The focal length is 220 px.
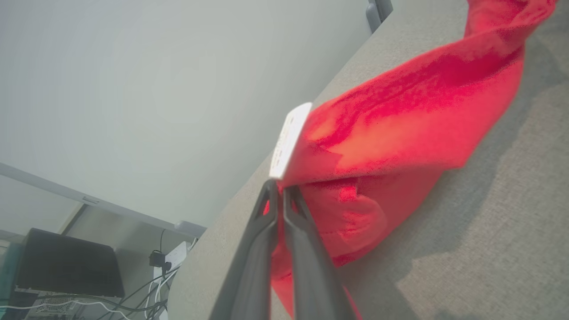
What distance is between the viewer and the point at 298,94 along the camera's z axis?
68.2 centimetres

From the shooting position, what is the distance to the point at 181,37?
459 mm

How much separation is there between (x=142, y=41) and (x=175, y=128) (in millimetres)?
193

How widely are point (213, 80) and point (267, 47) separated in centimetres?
16.5

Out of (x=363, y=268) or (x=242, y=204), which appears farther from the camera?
(x=242, y=204)

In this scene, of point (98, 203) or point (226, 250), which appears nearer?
point (226, 250)

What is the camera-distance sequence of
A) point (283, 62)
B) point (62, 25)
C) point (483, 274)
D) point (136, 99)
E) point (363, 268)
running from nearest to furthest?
point (483, 274)
point (363, 268)
point (62, 25)
point (136, 99)
point (283, 62)

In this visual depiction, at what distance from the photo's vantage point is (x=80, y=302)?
0.721 m

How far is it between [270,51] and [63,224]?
266.2 cm

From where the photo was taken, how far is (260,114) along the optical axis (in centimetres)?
64.0

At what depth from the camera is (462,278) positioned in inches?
7.43

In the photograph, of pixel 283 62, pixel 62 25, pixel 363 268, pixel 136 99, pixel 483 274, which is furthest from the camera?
pixel 283 62

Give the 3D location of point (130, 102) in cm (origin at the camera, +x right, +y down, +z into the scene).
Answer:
(-31.7, -11.0, 45.5)

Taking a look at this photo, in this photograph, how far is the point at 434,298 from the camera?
192 mm

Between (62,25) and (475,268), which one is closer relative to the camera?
(475,268)

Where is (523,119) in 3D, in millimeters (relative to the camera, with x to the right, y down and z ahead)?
(255, -37, 222)

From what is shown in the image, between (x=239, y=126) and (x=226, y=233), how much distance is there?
31.0 cm

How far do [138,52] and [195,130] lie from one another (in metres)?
0.201

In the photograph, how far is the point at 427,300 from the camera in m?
0.194

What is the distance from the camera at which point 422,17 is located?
1.417ft

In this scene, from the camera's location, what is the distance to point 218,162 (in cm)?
63.1

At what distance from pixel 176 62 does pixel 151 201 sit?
35.4cm

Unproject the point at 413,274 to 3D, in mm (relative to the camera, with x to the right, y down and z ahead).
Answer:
(126, 116, 210)
